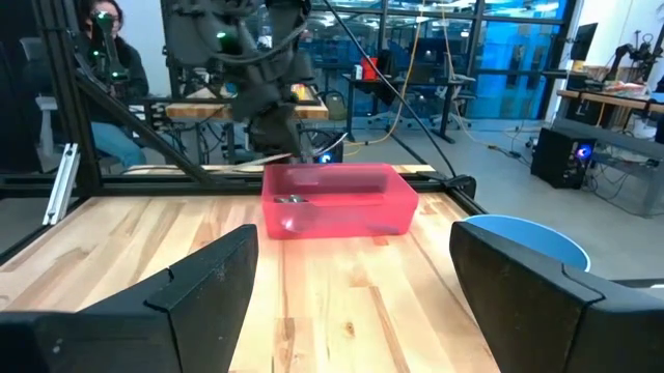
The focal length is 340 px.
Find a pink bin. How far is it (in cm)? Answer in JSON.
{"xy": [371, 193], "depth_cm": 71.1}
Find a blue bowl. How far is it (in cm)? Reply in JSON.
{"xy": [529, 233], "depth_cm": 46.2}
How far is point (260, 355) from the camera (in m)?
0.335
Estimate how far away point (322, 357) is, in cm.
33.6
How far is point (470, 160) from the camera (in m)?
3.752
